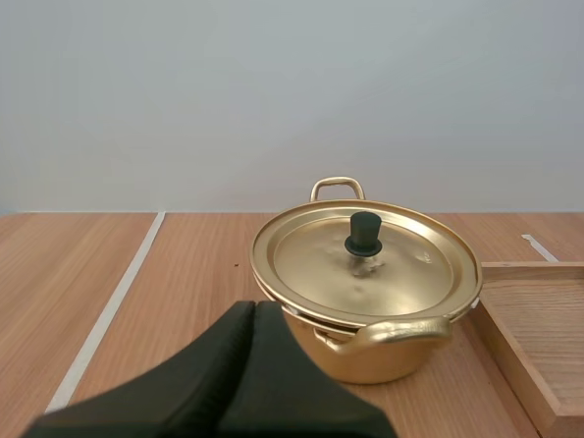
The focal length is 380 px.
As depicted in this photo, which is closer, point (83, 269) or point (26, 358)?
point (26, 358)

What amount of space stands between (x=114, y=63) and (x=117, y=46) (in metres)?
0.018

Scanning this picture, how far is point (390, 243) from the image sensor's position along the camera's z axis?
30.1cm

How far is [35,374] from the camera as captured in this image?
10.93 inches

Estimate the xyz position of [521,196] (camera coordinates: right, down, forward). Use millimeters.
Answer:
(302, -29, 497)

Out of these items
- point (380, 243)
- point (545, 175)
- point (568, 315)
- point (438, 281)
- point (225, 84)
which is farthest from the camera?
point (545, 175)

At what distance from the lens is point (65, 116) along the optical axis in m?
0.433

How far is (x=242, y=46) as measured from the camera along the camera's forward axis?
1.316 feet

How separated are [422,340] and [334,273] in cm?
7.9

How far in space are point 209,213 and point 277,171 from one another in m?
0.106

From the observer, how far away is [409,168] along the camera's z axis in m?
0.475

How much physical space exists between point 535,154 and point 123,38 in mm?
494

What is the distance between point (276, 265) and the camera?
10.91 inches

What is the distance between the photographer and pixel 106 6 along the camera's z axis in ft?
1.245

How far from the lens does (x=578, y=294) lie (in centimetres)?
34.7

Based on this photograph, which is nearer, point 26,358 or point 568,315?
point 26,358

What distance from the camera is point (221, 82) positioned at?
1.373 feet

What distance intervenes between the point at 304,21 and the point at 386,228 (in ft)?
0.755

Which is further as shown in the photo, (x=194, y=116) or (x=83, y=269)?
(x=194, y=116)

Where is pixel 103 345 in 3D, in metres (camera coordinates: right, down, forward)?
(-0.149, 0.100, 0.302)

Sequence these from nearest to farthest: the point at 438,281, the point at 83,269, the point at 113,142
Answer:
1. the point at 438,281
2. the point at 83,269
3. the point at 113,142

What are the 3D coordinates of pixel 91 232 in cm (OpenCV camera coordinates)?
(-23.8, 1.6, 45.5)

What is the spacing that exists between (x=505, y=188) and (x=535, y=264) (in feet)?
0.524
